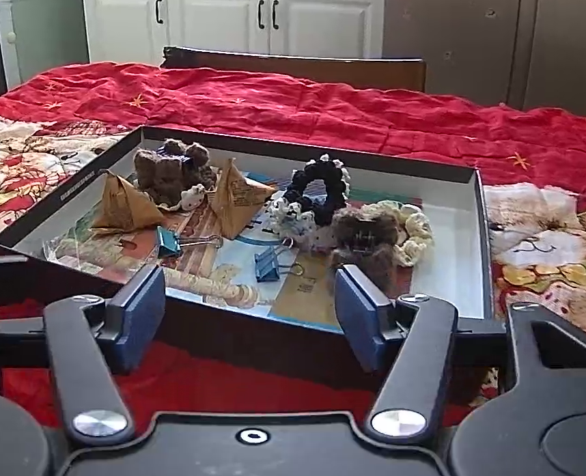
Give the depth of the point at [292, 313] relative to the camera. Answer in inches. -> about 12.6 inches
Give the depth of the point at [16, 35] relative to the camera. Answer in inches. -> about 71.6 inches
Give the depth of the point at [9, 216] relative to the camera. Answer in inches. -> about 15.3 inches
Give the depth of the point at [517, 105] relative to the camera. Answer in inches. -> about 53.7 inches
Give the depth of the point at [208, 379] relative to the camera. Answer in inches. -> about 11.0 inches
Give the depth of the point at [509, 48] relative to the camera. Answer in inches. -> about 50.6 inches
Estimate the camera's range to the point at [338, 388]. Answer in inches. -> about 10.8 inches
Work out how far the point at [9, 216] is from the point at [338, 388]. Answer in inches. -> about 12.0 inches
